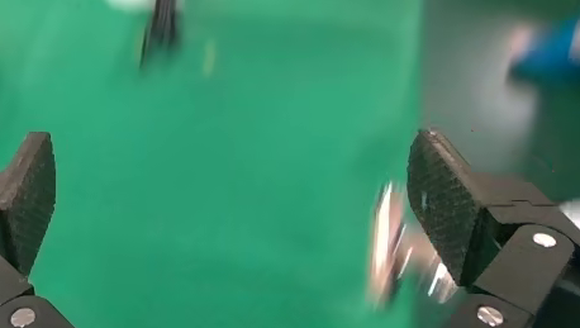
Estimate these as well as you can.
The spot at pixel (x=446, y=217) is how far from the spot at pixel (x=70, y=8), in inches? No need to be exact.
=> 18 inches
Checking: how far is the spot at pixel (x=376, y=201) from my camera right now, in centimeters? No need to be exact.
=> 43 centimeters
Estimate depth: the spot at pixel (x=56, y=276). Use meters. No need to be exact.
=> 0.38 meters
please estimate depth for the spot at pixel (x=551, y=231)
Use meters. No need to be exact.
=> 0.12 meters
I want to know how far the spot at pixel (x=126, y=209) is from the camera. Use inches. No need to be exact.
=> 16 inches
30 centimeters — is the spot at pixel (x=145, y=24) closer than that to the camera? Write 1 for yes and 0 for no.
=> 0
